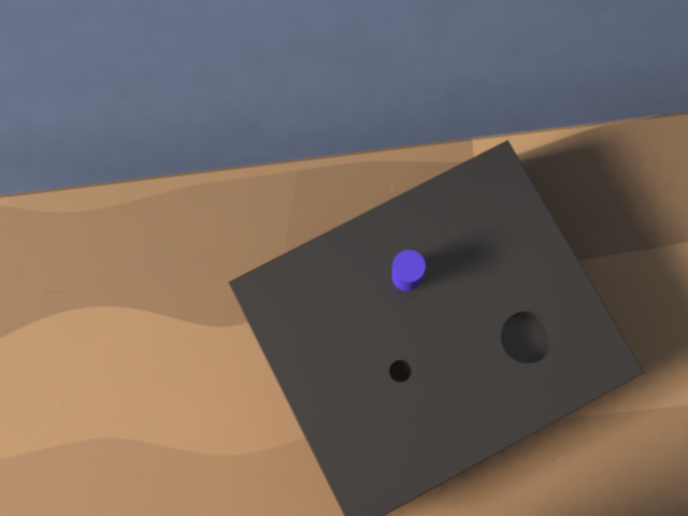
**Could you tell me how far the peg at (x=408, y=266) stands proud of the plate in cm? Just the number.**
1.9

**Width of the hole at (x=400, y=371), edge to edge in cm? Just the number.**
0.8

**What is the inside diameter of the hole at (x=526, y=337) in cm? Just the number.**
2.0

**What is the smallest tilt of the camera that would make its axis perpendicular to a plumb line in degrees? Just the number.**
78

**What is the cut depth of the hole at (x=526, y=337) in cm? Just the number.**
0.9

